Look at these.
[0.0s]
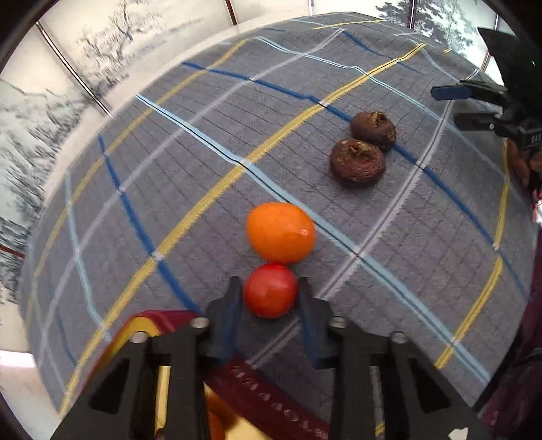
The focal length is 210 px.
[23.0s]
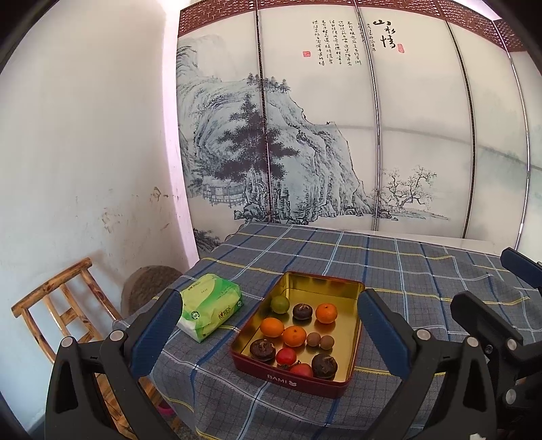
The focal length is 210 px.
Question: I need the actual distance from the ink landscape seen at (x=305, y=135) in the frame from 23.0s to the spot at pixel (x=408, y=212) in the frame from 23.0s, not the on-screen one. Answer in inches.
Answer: roughly 22.6 inches

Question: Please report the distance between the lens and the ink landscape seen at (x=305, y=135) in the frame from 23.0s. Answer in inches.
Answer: It's roughly 32.4 inches from the lens.

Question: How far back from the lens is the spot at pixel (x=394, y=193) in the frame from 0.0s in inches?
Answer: Its depth is about 5.4 inches.

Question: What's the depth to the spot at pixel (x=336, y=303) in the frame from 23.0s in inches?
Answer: The spot at pixel (x=336, y=303) in the frame from 23.0s sits about 16.0 inches away.

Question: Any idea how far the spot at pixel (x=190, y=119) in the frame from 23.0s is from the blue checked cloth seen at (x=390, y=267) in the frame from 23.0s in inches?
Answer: Best guess: 42.9 inches.

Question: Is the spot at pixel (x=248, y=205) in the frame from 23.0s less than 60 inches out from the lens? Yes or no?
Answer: yes

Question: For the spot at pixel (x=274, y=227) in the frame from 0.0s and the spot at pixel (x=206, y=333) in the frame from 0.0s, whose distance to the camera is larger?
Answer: The spot at pixel (x=274, y=227) in the frame from 0.0s.

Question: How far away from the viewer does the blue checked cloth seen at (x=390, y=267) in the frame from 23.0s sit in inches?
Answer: 20.0 inches, roughly.

